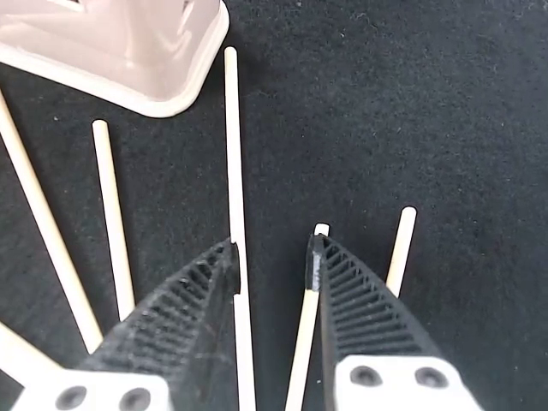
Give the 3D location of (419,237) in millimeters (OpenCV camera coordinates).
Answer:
(65, 16, 168)

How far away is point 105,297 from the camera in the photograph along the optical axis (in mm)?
150

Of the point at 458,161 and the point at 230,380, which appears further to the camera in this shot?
the point at 458,161

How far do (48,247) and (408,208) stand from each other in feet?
0.493

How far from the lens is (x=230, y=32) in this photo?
0.620ft

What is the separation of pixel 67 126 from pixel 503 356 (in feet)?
0.674

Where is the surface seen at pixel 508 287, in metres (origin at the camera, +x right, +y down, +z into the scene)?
(0.102, 0.037, 0.166)

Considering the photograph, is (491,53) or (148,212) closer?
(148,212)

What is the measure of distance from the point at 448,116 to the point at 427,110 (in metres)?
0.010

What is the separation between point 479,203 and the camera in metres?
0.175

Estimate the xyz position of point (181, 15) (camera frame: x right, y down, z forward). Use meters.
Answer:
(-0.031, -0.066, 0.140)

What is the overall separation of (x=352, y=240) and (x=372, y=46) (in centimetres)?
9.8

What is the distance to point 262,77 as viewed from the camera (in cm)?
18.4

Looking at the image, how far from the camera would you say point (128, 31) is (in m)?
0.125

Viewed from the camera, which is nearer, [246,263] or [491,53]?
[246,263]

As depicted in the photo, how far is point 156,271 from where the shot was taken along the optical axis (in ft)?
0.507

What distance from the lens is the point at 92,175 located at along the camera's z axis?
0.163 meters

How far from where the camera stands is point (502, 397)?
0.501 ft

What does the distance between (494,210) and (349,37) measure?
0.350ft

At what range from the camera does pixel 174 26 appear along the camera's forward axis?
139mm

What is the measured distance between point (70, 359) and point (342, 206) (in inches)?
4.77
